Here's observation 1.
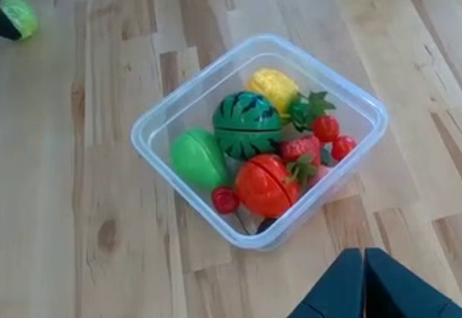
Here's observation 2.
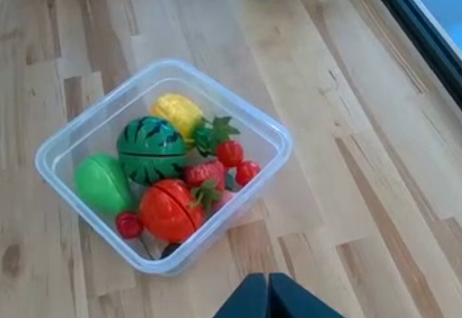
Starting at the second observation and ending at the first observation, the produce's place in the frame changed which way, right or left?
right
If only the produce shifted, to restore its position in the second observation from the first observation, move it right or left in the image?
left
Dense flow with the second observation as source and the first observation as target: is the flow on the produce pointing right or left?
right
